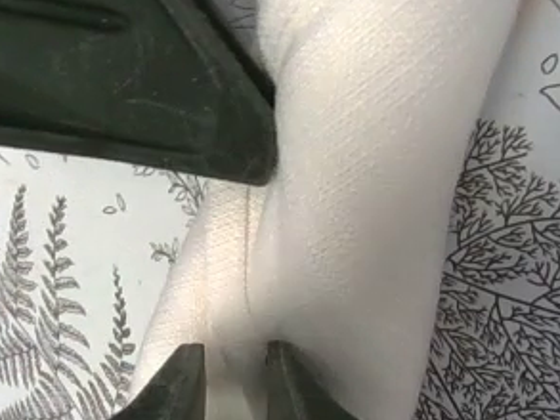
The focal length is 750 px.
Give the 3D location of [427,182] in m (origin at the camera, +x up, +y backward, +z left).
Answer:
(0.005, -0.129, -0.025)

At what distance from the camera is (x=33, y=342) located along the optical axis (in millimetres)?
233

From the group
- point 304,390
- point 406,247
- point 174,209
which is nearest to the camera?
point 304,390

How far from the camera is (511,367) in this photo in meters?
0.136

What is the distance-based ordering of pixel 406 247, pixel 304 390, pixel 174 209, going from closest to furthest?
pixel 304 390, pixel 406 247, pixel 174 209

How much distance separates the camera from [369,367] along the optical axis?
0.142 metres

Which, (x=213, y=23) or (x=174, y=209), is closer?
(x=213, y=23)

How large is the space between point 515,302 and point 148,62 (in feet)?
0.252

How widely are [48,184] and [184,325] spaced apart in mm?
85

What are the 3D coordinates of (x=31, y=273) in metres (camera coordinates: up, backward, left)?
(-0.020, -0.228, 0.077)

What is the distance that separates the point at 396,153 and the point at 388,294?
0.027m

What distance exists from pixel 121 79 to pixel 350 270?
0.052 m

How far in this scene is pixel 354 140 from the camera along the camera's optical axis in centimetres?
12.4

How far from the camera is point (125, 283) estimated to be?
0.658ft

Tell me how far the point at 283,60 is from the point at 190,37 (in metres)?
0.016

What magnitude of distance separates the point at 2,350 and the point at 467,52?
7.40 inches

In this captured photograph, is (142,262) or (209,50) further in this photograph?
(142,262)

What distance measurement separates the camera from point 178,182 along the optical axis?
0.183 metres

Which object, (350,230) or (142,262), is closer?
(350,230)

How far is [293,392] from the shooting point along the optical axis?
0.112m

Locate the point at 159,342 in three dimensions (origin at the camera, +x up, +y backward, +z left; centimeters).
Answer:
(-2.9, -16.0, 2.6)

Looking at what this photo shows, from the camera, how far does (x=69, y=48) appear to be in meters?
0.129

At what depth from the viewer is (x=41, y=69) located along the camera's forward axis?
0.129 metres
